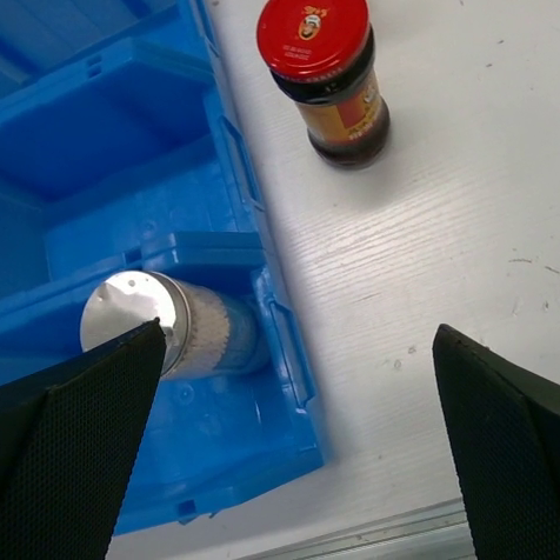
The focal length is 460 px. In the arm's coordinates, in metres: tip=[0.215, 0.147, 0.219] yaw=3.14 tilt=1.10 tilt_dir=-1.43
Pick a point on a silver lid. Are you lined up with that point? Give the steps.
Silver lid: pixel (133, 298)
Where the gripper would land if lowered vertically: (384, 357)
Error right in the picture ≈ -0.105 m
Error up in the picture ≈ 0.024 m
Picture right, in the arm's axes = (cos(yaw), sin(yaw)) = (cos(3.14), sin(3.14)) = (-1.000, 0.002)
Picture up, in the arm's axes = (-sin(yaw), cos(yaw)) = (-0.002, -1.000)
Move = error right · picture right + error up · picture up = -0.105 · (-1.000, 0.002) + 0.024 · (-0.002, -1.000) = (0.105, -0.024) m
Target = tip + move = (0.215, 0.147) + (0.105, -0.024) = (0.320, 0.123) m
Distance to move = √(0.105² + (-0.024)²) = 0.108 m
Lined up (within 0.02 m)? 0.108 ≥ 0.02, so no
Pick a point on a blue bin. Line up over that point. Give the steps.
Blue bin: pixel (97, 162)
Where the gripper would land if lowered vertically: (384, 357)
Error right in the picture ≈ -0.247 m
Error up in the picture ≈ 0.169 m
Picture right, in the arm's axes = (cos(yaw), sin(yaw)) = (cos(3.14), sin(3.14)) = (-1.000, 0.002)
Picture up, in the arm's axes = (-sin(yaw), cos(yaw)) = (-0.002, -1.000)
Move = error right · picture right + error up · picture up = -0.247 · (-1.000, 0.002) + 0.169 · (-0.002, -1.000) = (0.247, -0.169) m
Target = tip + move = (0.215, 0.147) + (0.247, -0.169) = (0.462, -0.022) m
Distance to move = √(0.247² + (-0.169)²) = 0.299 m
Lined up before moving (within 0.02 m)? 0.299 ≥ 0.02, so no
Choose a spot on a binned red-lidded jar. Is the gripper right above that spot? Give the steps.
Binned red-lidded jar: pixel (315, 41)
Where the gripper would land if lowered vertically: (384, 357)
Error right in the picture ≈ -0.017 m
Error up in the picture ≈ 0.168 m
Picture right, in the arm's axes = (cos(yaw), sin(yaw)) = (cos(3.14), sin(3.14)) = (-1.000, 0.002)
Picture up, in the arm's axes = (-sin(yaw), cos(yaw)) = (-0.002, -1.000)
Move = error right · picture right + error up · picture up = -0.017 · (-1.000, 0.002) + 0.168 · (-0.002, -1.000) = (0.017, -0.168) m
Target = tip + move = (0.215, 0.147) + (0.017, -0.168) = (0.232, -0.021) m
Distance to move = √(0.017² + (-0.168)²) = 0.169 m
Lined up (within 0.02 m)? 0.169 ≥ 0.02, so no
